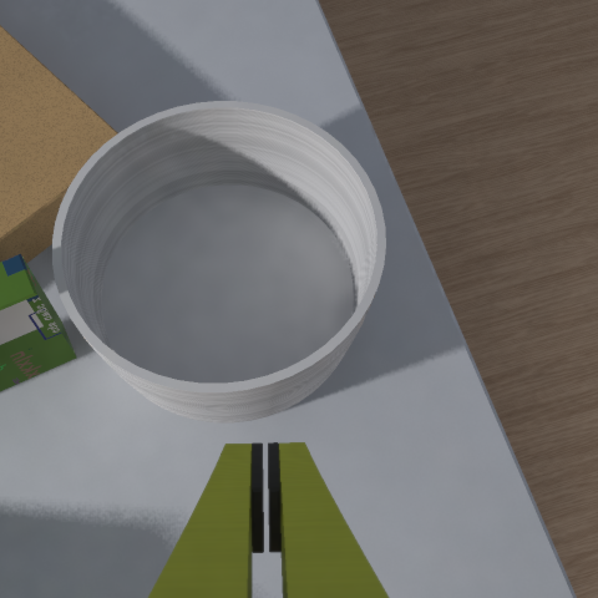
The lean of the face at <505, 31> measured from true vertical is 90°.
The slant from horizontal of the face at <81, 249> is 84°.
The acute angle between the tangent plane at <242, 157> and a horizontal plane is 83°.
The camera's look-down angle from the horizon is 65°.
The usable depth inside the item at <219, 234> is 4.7 cm.
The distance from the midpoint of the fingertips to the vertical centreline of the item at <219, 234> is 11.7 cm.
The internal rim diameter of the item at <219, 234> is 11.5 cm.
